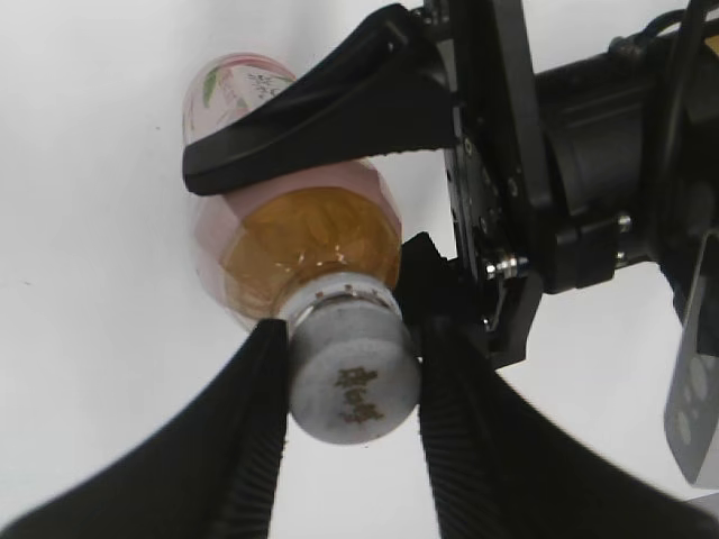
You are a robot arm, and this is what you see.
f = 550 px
Would you say pixel (x=597, y=35) lies more than 59 centimeters from where the camera is? Yes or no?

No

Work out how far pixel (x=289, y=127) is from the camera's viewpoint.

13.8 centimeters

Which of these two is further from the camera: pixel (x=69, y=90), pixel (x=198, y=509)?

Pixel (x=69, y=90)

how far behind pixel (x=437, y=110), depth-wise, is pixel (x=231, y=98)?

8.9 centimeters

Quick check: how far is pixel (x=198, y=509) from pixel (x=289, y=127)?

9.7 centimeters

What's the distance from my viewpoint to pixel (x=638, y=113)?

14.0 centimeters

